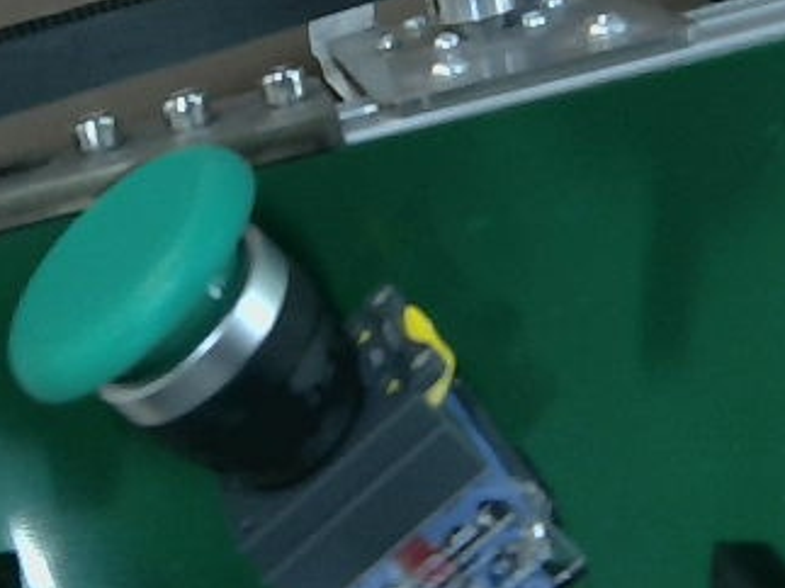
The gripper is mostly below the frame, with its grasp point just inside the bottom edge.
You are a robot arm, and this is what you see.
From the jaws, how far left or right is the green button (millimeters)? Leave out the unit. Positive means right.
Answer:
-28
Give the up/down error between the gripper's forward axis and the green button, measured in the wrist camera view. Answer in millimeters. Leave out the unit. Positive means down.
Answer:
-47
